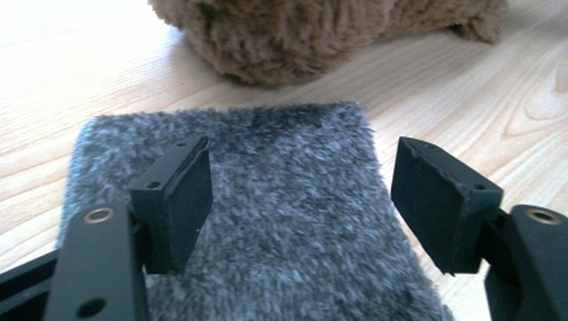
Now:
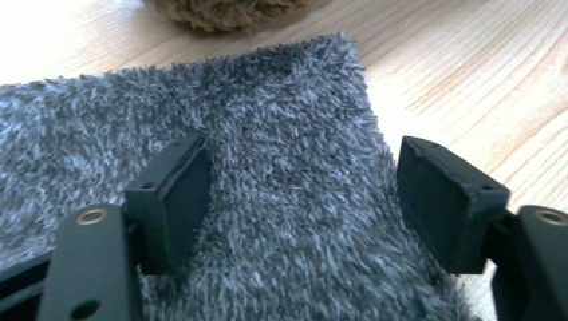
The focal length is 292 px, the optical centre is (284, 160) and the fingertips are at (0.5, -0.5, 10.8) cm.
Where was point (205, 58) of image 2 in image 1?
[251, 106]
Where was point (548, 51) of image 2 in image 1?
[493, 122]
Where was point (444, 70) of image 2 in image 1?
[421, 129]
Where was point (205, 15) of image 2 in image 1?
[257, 75]
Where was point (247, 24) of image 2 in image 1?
[282, 82]
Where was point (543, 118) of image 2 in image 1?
[488, 170]
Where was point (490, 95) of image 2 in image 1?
[454, 150]
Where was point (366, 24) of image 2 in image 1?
[366, 88]
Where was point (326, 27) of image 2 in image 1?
[336, 87]
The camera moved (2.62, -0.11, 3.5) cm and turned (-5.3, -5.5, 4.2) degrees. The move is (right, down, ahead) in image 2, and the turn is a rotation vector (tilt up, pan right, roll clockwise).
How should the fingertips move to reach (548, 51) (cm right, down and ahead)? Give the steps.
Same point in image 1: (493, 122)
Lens distortion: small
Corrected for the turn = (493, 122) rotated by (5.3, 5.5, -4.2) degrees = (539, 72)
Shift in y = 72 - 51 = 21 px
Pixels from centre = 72 - 160 = -88 px
Depth = (focal length * move down - pixels from centre * move ahead) / shift = (292 * (-0.11) - (-88) * 3.5) / 21 = (-32.12 - (-308)) / 21 = 275.88 / 21 = 13.1 cm
Right of the camera: about 12.0 cm
Down from the camera: about -5.0 cm
Offset = (right, down, depth) - fingertips = (12.0, -5.0, 13.1) - (0.5, -0.5, 10.8) = (11.5, -4.5, 2.3) cm
Would closing now pinch that exact spot? no
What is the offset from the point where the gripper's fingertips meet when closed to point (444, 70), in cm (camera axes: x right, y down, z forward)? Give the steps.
Same point in image 1: (421, 129)
Lens distortion: small
Corrected for the turn = (421, 129) rotated by (5.3, 5.5, -4.2) degrees = (456, 87)
Shift in y = 87 - 70 = 17 px
Pixels from centre = 87 - 160 = -73 px
Depth = (focal length * move down - pixels from centre * move ahead) / shift = (292 * (-0.11) - (-73) * 3.5) / 17 = (-32.12 - (-255.5)) / 17 = 223.38 / 17 = 13.1 cm
Right of the camera = (x - centre x) * depth / focal length = (444 - 284) * 13.1 / 292 = 7.2 cm
Down from the camera = (y - centre y) * depth / focal length = (70 - 160) * 13.1 / 292 = -4.0 cm
Offset = (right, down, depth) - fingertips = (7.2, -4.0, 13.1) - (0.5, -0.5, 10.8) = (6.7, -3.5, 2.3) cm
Would closing now pinch that exact spot? no
